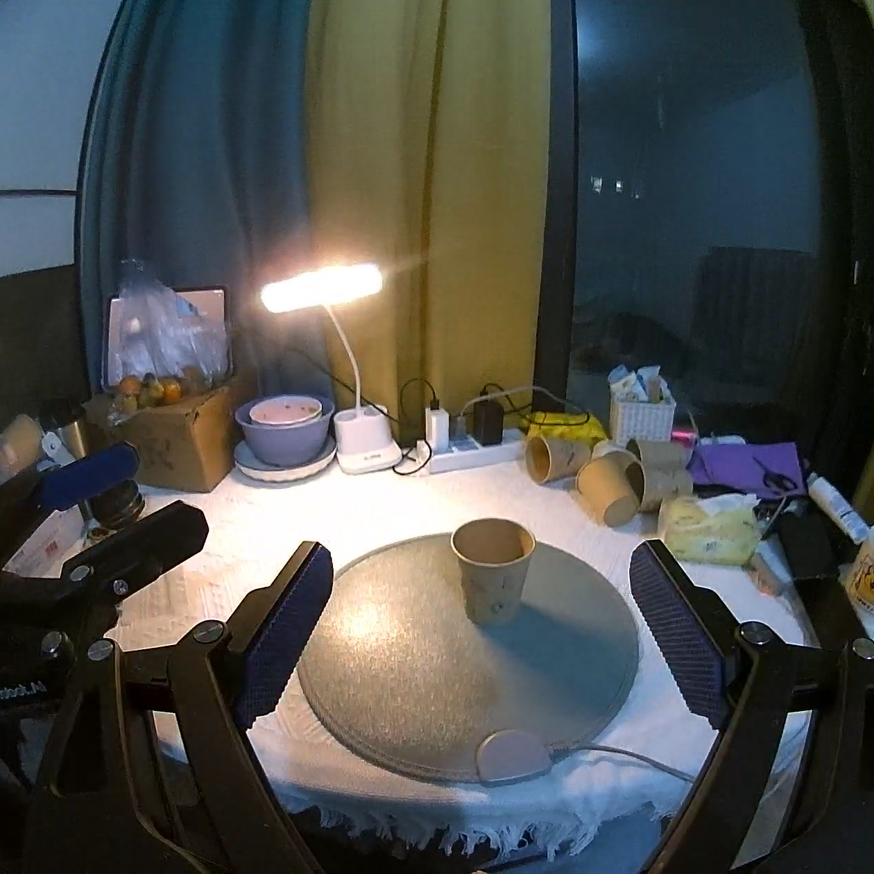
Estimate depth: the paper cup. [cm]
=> 33.6cm.
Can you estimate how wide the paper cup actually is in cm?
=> 6.1cm.
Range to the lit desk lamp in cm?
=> 49.1cm.
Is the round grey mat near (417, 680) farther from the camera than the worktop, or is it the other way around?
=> The worktop.
